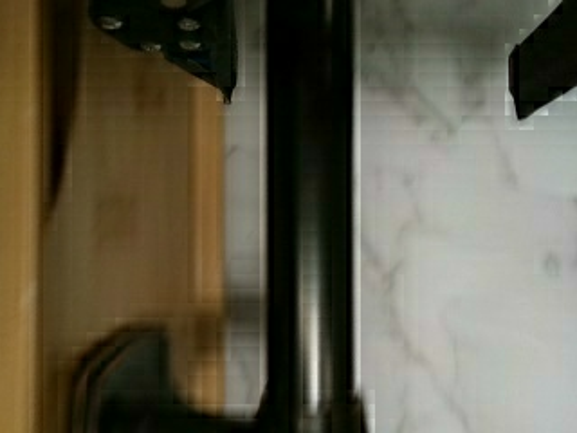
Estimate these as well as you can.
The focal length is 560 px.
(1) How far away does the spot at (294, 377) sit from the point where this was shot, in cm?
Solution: 12.7 centimeters
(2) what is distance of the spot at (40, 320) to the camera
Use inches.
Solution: 4.1 inches
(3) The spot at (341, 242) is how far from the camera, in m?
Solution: 0.130 meters
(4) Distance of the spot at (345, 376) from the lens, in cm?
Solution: 12.9 centimeters
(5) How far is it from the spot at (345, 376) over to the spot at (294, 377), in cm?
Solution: 1.2 centimeters
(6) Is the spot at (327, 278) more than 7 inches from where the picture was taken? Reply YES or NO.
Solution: NO
